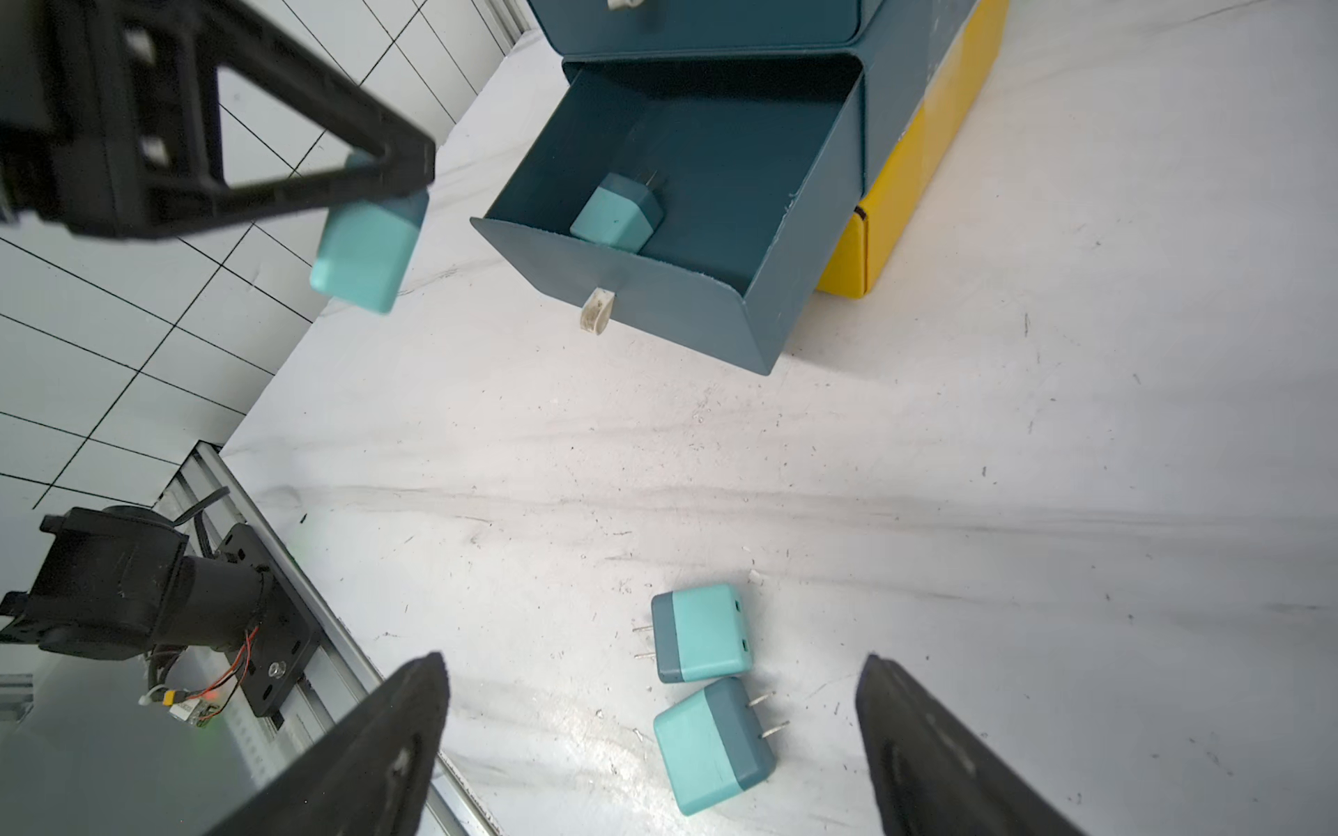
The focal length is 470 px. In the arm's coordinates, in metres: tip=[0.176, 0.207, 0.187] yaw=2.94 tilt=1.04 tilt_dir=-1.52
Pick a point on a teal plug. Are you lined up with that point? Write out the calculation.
Teal plug: at (718, 753)
Spot straight below the gripper: (788, 699)
Error right in the picture ≈ -0.031 m
Error up in the picture ≈ -0.021 m
Picture right, in the arm's axes = (cos(yaw), sin(yaw)) = (cos(2.94), sin(2.94)) = (-0.980, 0.200)
Picture up, in the arm's axes = (-sin(yaw), cos(yaw)) = (-0.200, -0.980)
Move = error right × picture right + error up × picture up = -0.031 × (-0.980, 0.200) + (-0.021) × (-0.200, -0.980) = (0.035, 0.014) m
Goal = tip + move = (0.176, 0.207) + (0.035, 0.014) = (0.211, 0.221) m
Distance to move = √(0.035² + 0.014²) = 0.038 m
Lined up (within 0.02 m)? 0.038 ≥ 0.02, so no
